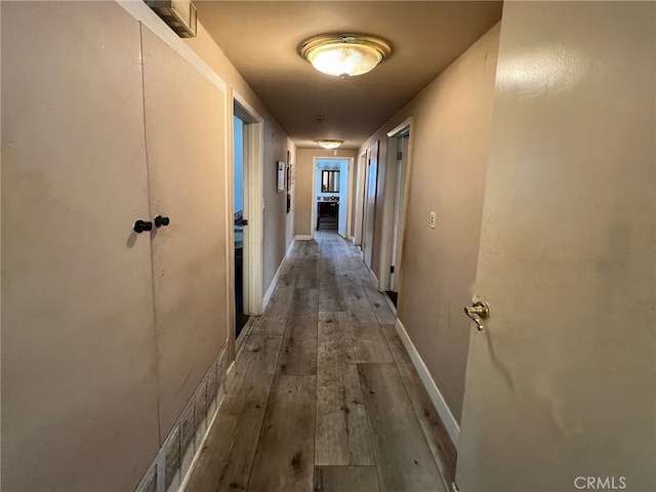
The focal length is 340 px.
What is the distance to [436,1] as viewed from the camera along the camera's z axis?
1.29m

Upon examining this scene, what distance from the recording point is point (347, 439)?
1779mm

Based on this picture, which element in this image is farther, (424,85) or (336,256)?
(336,256)

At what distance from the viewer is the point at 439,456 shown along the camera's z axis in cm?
168

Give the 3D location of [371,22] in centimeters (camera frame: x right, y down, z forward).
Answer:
(19, -97, 146)

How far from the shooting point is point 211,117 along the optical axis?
170cm

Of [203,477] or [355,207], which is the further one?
[355,207]

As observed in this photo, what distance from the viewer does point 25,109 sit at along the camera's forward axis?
2.10 ft

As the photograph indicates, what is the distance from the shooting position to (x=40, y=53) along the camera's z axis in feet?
2.21

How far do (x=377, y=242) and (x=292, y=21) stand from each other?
10.5ft

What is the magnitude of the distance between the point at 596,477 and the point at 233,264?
2.00 metres

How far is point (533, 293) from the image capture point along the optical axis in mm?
872

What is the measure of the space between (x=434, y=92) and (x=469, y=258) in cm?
126

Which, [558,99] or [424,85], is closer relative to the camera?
[558,99]

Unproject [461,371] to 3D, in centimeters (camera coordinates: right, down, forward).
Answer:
(69, 65, 174)

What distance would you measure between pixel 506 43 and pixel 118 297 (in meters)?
1.37

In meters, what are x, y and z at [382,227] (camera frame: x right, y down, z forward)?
(0.66, -0.23, 4.07)

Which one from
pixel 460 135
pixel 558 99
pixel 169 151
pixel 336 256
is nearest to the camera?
pixel 558 99

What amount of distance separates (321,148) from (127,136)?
641 centimetres

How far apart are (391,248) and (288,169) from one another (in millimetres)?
2301

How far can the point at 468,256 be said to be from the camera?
171 centimetres

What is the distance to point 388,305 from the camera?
3.73 metres

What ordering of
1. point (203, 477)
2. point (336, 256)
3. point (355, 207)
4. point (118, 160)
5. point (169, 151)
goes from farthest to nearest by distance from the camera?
point (355, 207), point (336, 256), point (203, 477), point (169, 151), point (118, 160)
